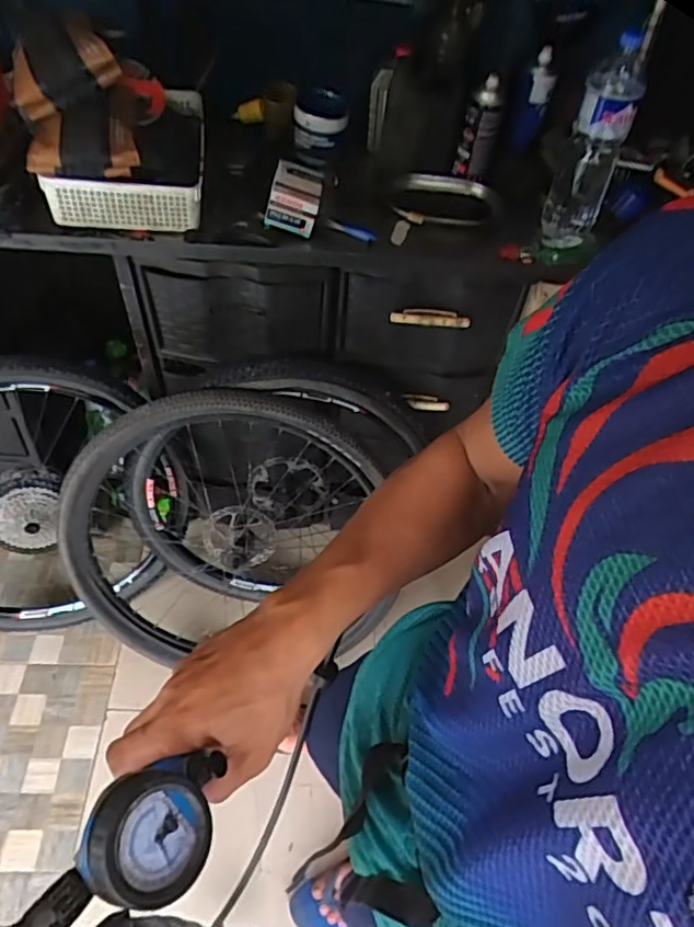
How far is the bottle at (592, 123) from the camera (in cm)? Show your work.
Edges: (635, 27), (559, 250)
True size: about 37.1 cm
Size in pixels = sqrt((635 - 559)^2 + (250 - 27)^2) = 236 px
Focal length: about 620 px
Depth = focal length * true size / size in pixels = 620 * 37.1 / 236 = 97.5 cm
